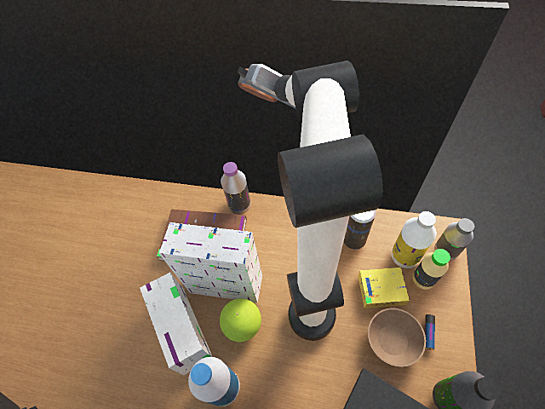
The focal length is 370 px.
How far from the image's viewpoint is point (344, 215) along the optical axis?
344 mm

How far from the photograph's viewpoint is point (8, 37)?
112.9 cm

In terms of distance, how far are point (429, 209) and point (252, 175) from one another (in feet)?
3.30

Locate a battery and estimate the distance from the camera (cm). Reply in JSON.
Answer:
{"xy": [430, 331], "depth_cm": 73.2}

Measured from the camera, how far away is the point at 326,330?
0.73 metres

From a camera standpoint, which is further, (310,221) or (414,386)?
(414,386)

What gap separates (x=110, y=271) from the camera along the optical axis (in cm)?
86.1

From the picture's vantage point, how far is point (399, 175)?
134.1cm

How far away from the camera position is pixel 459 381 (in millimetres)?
591

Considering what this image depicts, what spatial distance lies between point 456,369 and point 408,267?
212 millimetres

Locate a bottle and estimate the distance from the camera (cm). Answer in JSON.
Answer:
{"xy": [466, 392], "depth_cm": 57.3}

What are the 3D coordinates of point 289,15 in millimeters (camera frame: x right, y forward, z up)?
(40, 904, 456)

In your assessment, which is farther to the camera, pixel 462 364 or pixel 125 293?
pixel 125 293

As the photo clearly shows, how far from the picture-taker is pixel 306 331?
73.0 cm

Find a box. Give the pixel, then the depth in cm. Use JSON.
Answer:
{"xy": [174, 324], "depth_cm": 69.0}

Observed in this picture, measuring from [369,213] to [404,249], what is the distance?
107 mm

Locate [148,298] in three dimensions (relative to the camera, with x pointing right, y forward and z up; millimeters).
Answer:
(-238, 718, -181)

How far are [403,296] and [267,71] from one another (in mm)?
510

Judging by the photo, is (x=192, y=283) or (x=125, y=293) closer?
(x=192, y=283)

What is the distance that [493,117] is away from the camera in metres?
2.25
